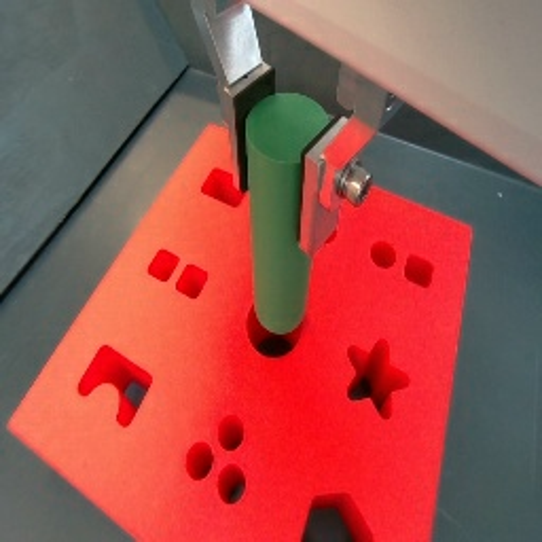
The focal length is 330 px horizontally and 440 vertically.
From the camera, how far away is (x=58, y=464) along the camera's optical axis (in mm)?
179

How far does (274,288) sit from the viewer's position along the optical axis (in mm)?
163

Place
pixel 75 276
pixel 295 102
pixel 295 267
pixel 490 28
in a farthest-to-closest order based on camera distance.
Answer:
pixel 75 276
pixel 295 267
pixel 295 102
pixel 490 28

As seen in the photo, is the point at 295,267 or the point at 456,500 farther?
the point at 456,500

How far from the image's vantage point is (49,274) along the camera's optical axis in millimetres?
293

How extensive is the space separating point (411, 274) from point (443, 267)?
0.022 m

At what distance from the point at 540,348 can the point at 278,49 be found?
1.050ft

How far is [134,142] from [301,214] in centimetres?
30.2

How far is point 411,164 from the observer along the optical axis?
33.8 cm

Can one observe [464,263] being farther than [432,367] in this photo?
Yes

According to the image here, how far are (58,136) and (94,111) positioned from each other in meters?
0.043

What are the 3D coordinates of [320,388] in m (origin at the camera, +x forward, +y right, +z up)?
(0.193, 0.033, -0.052)

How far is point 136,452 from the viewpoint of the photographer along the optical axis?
18.0 centimetres

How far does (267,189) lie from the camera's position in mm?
124

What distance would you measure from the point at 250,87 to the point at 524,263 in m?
0.283

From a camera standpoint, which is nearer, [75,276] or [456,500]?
[456,500]

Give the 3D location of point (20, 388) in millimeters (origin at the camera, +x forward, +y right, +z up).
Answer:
(249, -186, -67)

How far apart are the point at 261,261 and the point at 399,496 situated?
115mm

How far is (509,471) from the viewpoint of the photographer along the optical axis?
0.215m

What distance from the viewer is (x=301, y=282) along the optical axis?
16.4 centimetres

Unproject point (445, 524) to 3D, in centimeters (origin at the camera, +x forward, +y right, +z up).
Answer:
(20.4, 11.2, -11.8)

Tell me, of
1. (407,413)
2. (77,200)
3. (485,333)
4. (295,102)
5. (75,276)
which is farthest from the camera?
(77,200)

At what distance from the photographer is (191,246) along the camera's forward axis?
0.240 metres
